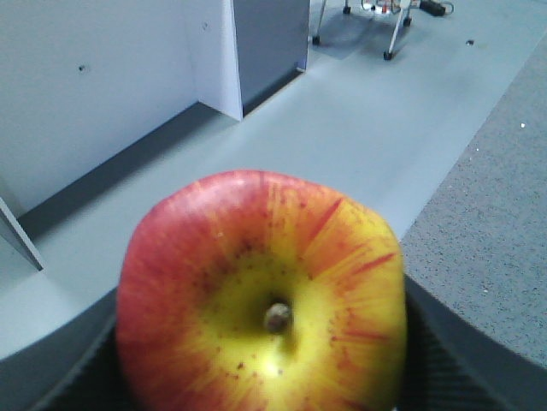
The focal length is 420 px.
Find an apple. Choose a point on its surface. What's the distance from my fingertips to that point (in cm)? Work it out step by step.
Where the fingertips would meet: pixel (273, 298), depth: about 12.0 cm
Apple: pixel (256, 300), depth: about 7.4 cm
Ahead = object depth - fingertip depth = 7.4 - 12.0 = -4.6 cm
Right of the fingertips: about -0.3 cm
Down from the fingertips: about -1.1 cm
Straight-line distance = sqrt(ahead^2 + right^2 + down^2) = sqrt((-4.6)^2 + (-0.3)^2 + (-1.1)^2) = 4.7 cm
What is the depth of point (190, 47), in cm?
214.8
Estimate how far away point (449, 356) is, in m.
0.093
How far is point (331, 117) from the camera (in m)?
2.004
